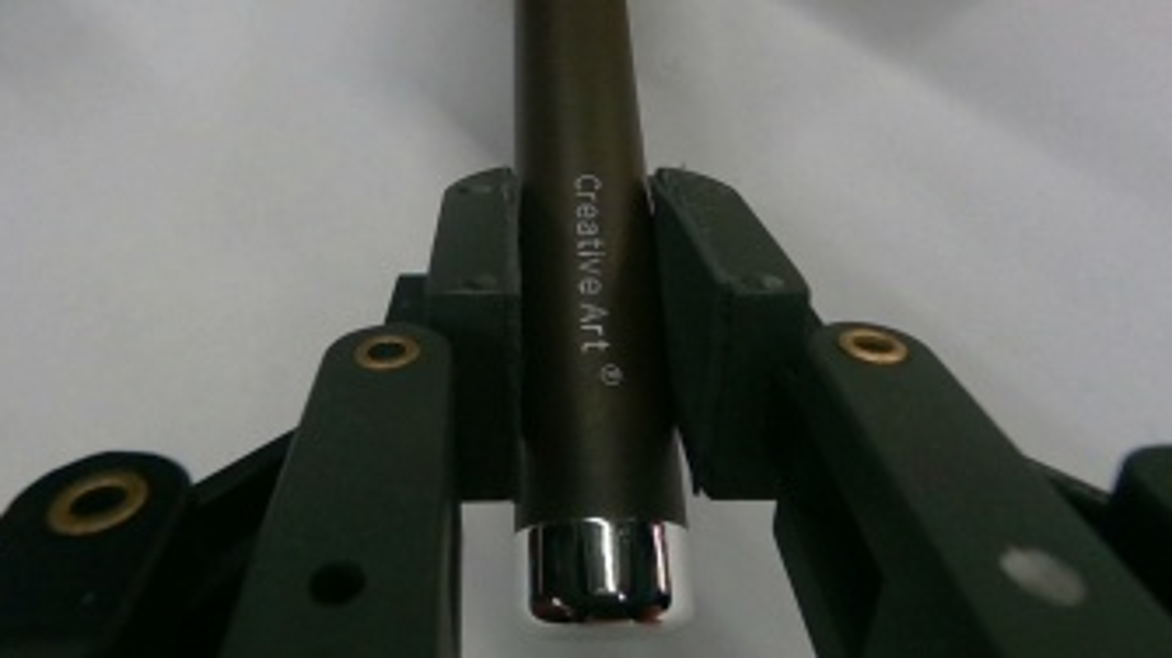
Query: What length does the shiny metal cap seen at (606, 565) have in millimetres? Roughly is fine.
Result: 15 mm
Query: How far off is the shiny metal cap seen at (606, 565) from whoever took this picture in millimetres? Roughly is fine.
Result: 70 mm
